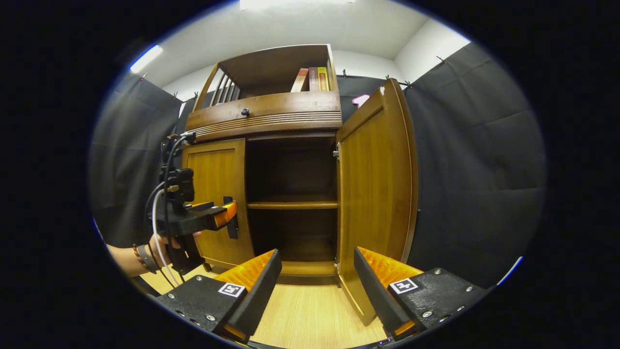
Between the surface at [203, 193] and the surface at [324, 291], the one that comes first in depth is the surface at [203, 193].
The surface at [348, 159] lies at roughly 31.9cm from the camera.
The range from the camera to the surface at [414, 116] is 83.4cm.
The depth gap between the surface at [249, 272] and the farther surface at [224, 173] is 24.4cm.
